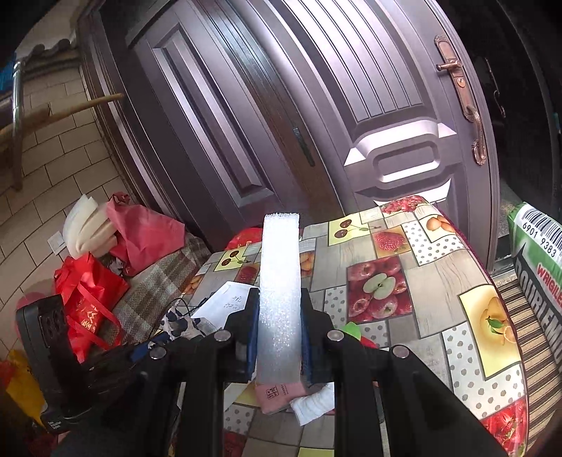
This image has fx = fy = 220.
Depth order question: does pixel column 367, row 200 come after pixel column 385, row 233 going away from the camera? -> Yes
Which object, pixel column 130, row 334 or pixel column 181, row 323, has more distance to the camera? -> Pixel column 130, row 334
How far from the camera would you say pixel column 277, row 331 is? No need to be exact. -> 4 inches
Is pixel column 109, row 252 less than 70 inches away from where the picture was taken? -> Yes
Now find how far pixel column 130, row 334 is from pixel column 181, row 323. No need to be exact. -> 26 inches
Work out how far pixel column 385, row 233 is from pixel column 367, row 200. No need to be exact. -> 15 inches
